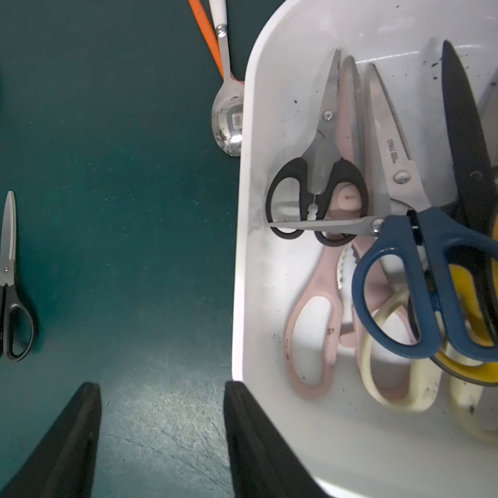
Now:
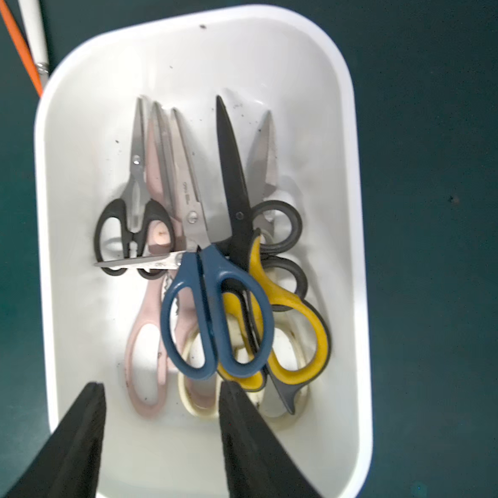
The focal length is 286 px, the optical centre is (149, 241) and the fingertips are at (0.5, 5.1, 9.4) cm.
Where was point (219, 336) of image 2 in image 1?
[448, 310]
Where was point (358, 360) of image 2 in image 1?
out of view
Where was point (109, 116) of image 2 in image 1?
[296, 72]
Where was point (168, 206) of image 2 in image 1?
[360, 167]
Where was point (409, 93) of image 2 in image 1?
out of view
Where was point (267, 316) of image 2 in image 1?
out of view
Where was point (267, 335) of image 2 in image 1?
out of view
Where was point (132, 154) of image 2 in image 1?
[322, 110]
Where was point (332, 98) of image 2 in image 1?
out of view
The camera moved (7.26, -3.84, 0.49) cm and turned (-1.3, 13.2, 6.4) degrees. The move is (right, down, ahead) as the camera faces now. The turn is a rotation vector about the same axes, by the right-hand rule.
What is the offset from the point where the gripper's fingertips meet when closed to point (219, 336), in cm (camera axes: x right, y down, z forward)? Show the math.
Match in image 1: (448, 310)
Lens distortion: small
With the camera's turn undone = (448, 310) rotated by (1.3, -13.2, -6.4) degrees = (339, 267)
Shift in x = 339 - 219 = 120 px
Pixels from centre = 339 - 149 = 190 px
Depth = (focal length * move right - pixels from centre * move ahead) / shift = (286 * 7.26 - 190 * 0.49) / 120 = (2076.36 - 93.1) / 120 = 1983.26 / 120 = 16.5 cm
Right of the camera ~ 4.1 cm
Down from the camera ~ 5.1 cm
Offset = (right, down, depth) - fingertips = (4.1, 5.1, 16.5) - (0.5, 5.1, 9.4) = (3.6, 0.0, 7.1) cm
Between the fingers? no
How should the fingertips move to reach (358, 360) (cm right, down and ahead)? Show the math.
Match in image 1: out of view, so can't triangulate
Estimated depth ~ 13.6 cm
Right of the camera ~ 10.0 cm
Down from the camera ~ 5.3 cm
Offset = (right, down, depth) - fingertips = (10.0, 5.3, 13.6) - (0.5, 5.1, 9.4) = (9.5, 0.2, 4.2) cm
Between the fingers? no
